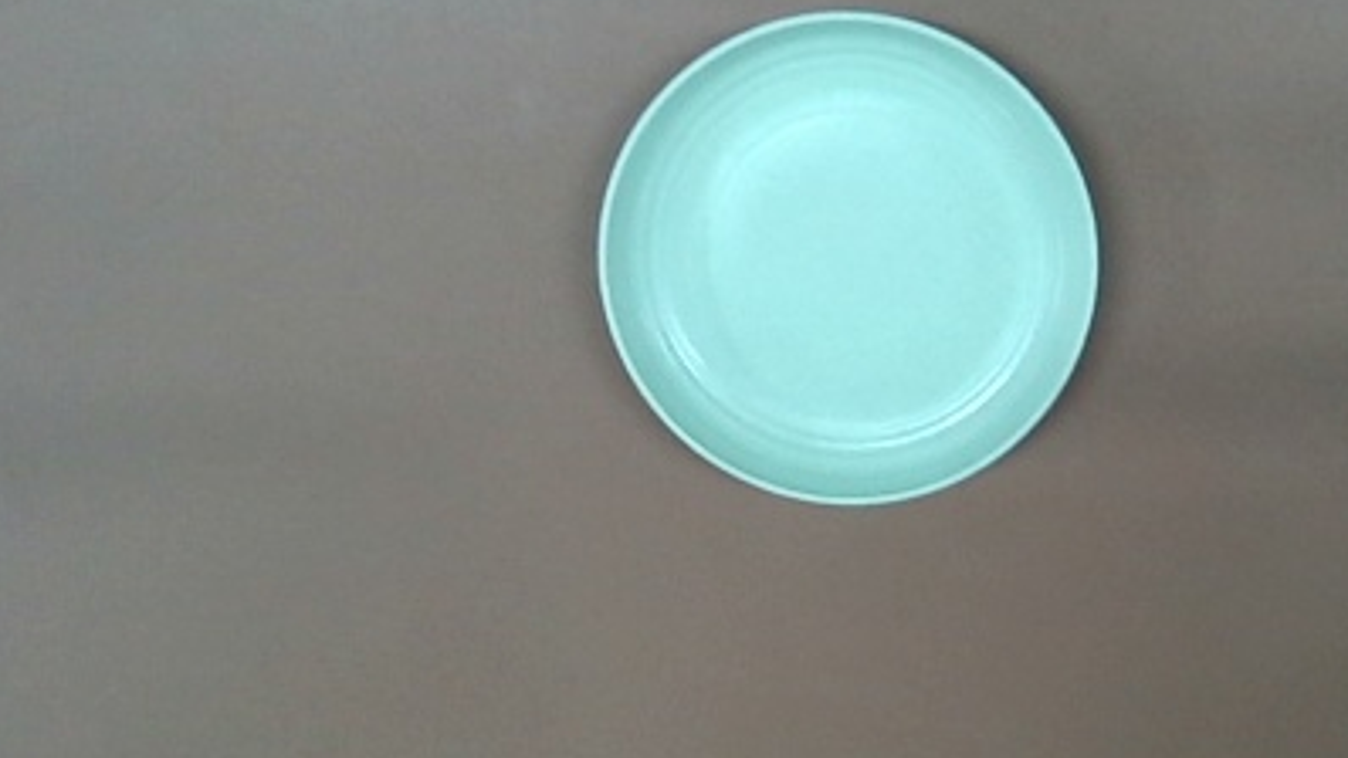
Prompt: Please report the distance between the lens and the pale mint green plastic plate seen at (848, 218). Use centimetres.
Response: Around 53.7 centimetres.

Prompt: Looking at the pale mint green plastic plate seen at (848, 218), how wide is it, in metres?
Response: I'd say 0.200 metres.

